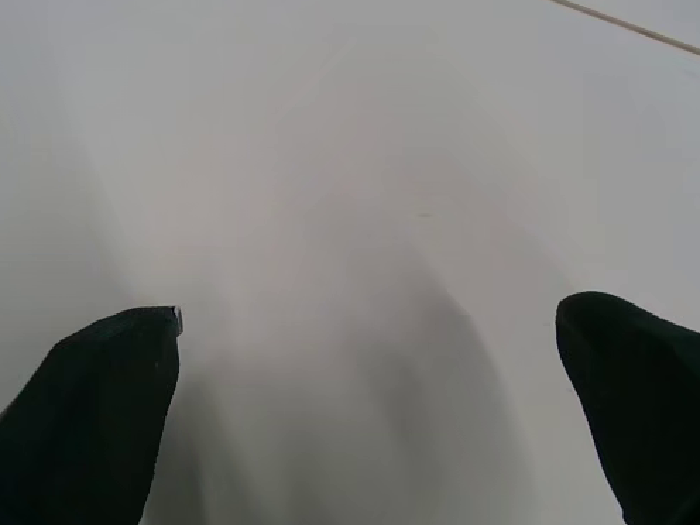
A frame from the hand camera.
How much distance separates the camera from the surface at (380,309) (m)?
0.134 metres
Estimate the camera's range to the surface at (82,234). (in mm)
129 millimetres
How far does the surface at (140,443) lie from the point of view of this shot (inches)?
3.1 inches
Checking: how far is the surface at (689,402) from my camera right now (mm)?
65 millimetres
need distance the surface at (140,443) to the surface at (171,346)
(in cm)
1.8 centimetres
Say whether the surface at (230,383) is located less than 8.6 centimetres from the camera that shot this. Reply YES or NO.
NO
